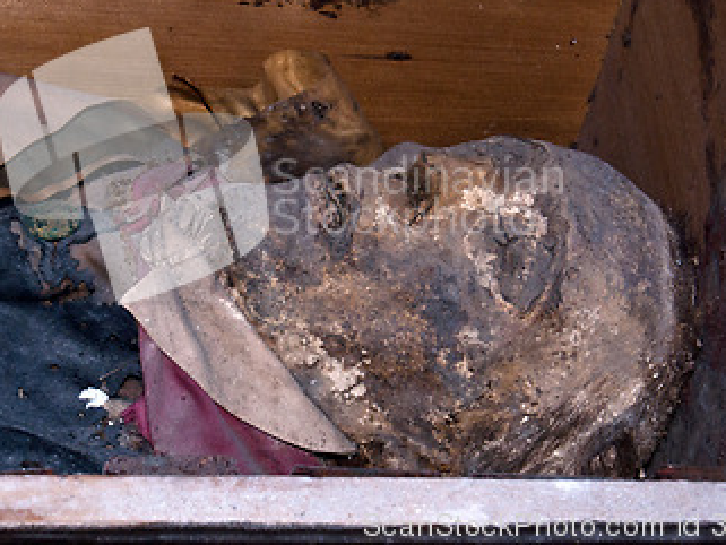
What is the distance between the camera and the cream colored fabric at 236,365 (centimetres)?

Around 93.5 cm.

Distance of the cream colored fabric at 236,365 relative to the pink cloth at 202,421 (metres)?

That's roughly 0.033 m.

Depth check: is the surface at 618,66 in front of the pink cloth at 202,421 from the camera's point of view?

nope

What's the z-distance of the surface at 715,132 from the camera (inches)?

I'd estimate 40.3 in.

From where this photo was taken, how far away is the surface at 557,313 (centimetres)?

The camera is 92.5 cm from the surface at 557,313.

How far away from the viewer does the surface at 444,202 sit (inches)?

Close to 36.5 in.

